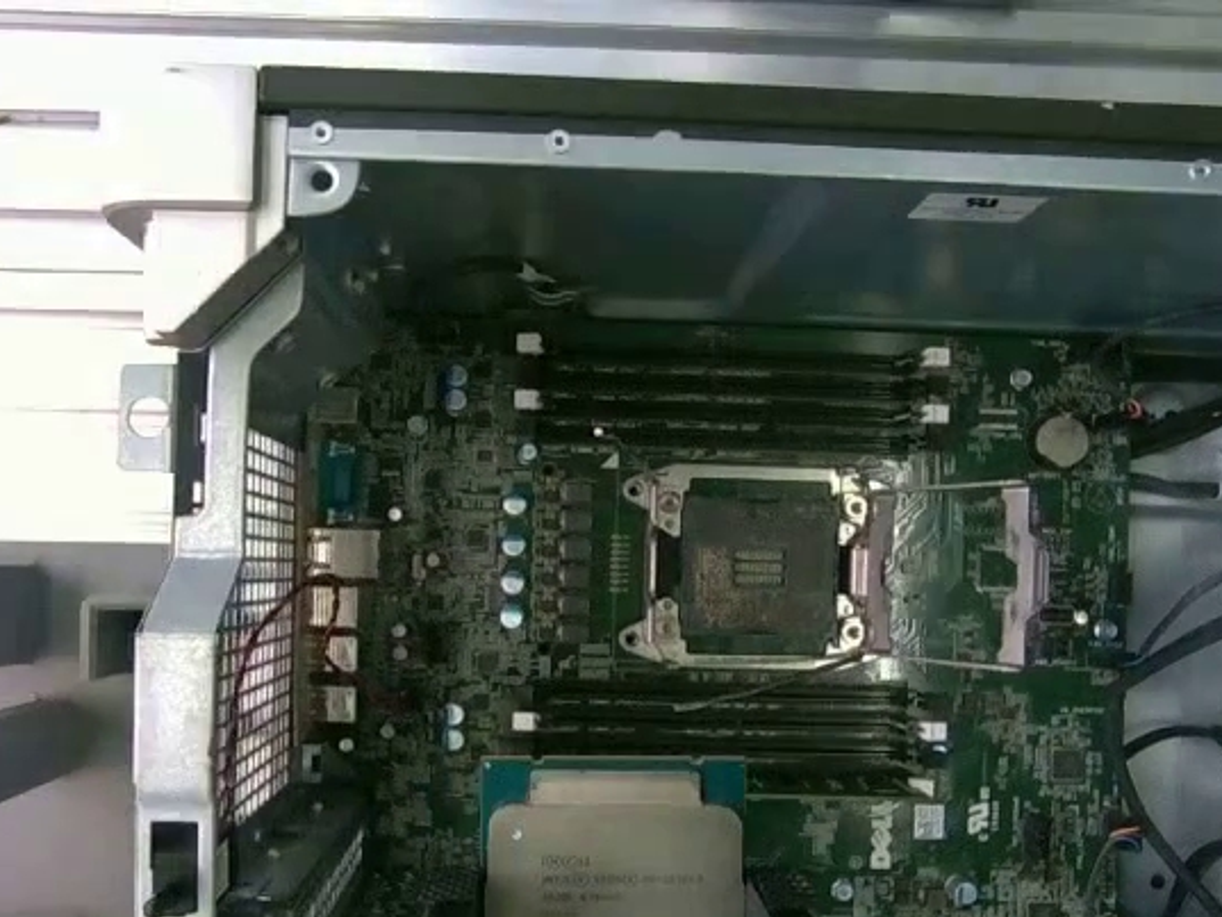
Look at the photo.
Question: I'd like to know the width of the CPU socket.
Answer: ~87 millimeters.

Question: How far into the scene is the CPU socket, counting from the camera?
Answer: ~339 millimeters.

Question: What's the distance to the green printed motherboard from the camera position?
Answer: ~338 millimeters.

